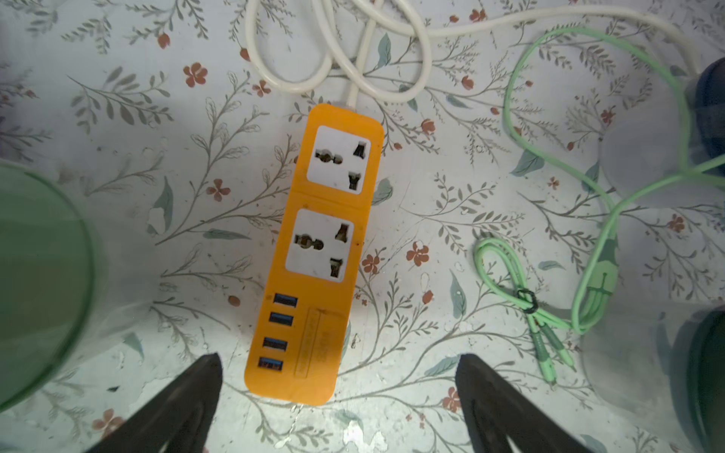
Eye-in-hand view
- Relative to where the hand is now, is the adapter near (295, 351) left or right? Tell me briefly.
- Confirmed: left.
- How much reach is still needed along the approach axis to get level with the adapter near (295, 351)? (Unit: cm) No need to be exact. Tell me briefly.
- 3 cm more.
